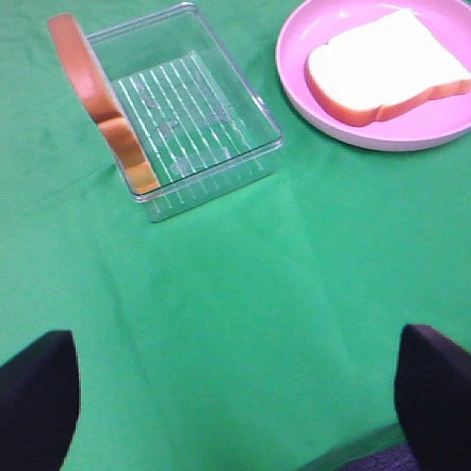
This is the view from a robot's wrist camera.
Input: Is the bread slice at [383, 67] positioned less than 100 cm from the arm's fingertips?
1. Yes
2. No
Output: 1.
